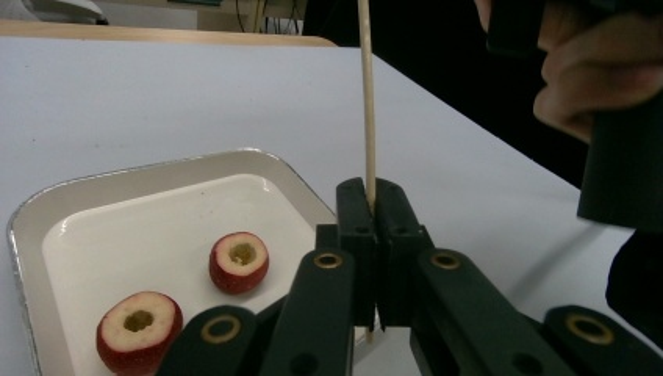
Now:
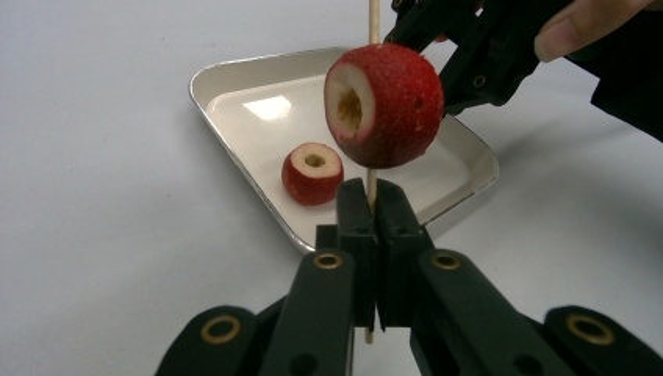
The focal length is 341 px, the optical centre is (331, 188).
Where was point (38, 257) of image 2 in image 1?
out of view
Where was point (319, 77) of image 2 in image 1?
[213, 182]
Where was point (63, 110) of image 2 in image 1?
out of view
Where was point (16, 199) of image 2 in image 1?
out of view
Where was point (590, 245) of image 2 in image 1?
out of view
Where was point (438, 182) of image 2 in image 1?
hidden
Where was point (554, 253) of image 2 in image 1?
out of view
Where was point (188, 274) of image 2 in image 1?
out of view
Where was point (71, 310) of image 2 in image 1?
out of view
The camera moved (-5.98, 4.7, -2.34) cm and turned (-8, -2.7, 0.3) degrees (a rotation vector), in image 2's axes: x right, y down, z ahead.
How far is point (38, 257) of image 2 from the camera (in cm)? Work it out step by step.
Match in image 1: out of view, so can't triangulate
Estimated depth ≈ 12.7 cm
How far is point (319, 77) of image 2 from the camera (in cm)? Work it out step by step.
Match in image 1: (213, 182)
Lens distortion: small
Without the rotation = (213, 182) rotated by (8, 2.7, -0.3) degrees = (229, 135)
Disparity in x = 229 - 319 = -90 px
Pixels from centre = 229 - 331 = -102 px
Depth = (focal length * move right - pixels from centre * move ahead) / disparity = (341 * (-5.98) - (-102) * (-2.34)) / (-90) = (-2039.18 - 238.68) / (-90) = -2277.86 / (-90) = 25.3 cm
